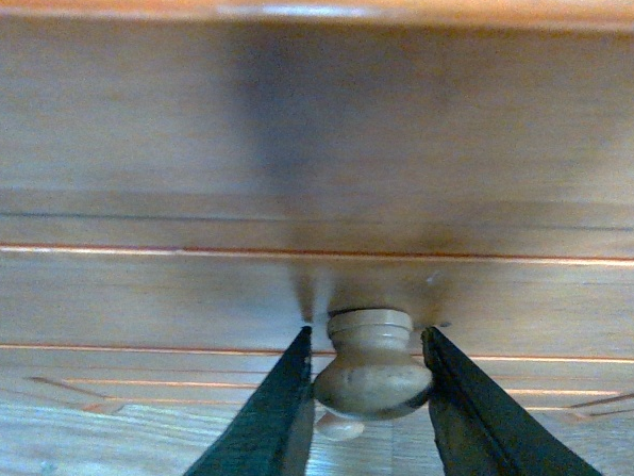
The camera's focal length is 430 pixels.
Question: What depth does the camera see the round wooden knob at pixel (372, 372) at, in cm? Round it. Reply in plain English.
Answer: The round wooden knob at pixel (372, 372) sits 8 cm from the camera.

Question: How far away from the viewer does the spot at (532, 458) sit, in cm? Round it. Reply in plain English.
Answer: The distance from the camera to the spot at (532, 458) is 6 cm.

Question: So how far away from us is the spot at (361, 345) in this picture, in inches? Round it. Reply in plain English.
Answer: The depth of the spot at (361, 345) is 3 in.

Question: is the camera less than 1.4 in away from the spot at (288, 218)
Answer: No.

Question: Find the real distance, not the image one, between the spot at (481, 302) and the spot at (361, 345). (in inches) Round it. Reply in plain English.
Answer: The direct distance between the spot at (481, 302) and the spot at (361, 345) works out to 1 in.

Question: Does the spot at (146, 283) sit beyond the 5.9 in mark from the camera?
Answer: No.

